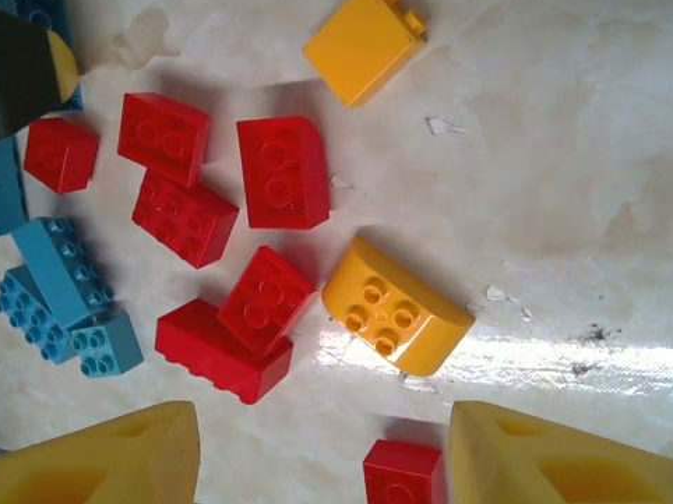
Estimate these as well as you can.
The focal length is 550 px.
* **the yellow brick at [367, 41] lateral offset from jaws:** right by 2 centimetres
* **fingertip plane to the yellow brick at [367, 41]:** 15 centimetres
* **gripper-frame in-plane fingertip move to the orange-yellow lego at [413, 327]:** right by 4 centimetres, down by 6 centimetres
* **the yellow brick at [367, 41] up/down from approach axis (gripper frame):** up by 4 centimetres
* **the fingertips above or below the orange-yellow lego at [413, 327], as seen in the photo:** below
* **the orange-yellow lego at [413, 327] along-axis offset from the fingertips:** 11 centimetres
